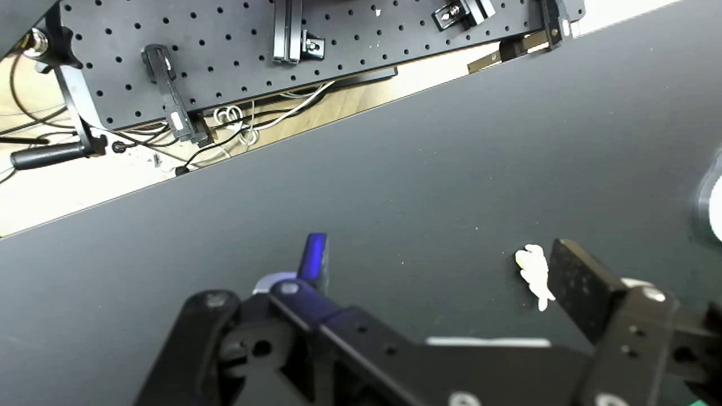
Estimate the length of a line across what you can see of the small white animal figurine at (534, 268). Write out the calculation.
Real size ≈ 9.5 cm
Endpoints: (525, 245), (548, 302)
Apparent size = √((548 - 525)² + (302 - 245)²) = 61 px
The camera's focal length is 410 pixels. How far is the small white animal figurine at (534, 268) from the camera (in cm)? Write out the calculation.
Distance = focal length × real size / apparent size = 410 × 9.5 / 61 = 63.9 cm
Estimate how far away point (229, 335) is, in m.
0.099
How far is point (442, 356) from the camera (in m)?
0.085
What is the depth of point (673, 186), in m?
0.680
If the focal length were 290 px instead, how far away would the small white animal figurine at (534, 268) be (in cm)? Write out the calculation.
Distance = focal length × real size / apparent size = 290 × 9.5 / 61 = 45.2 cm
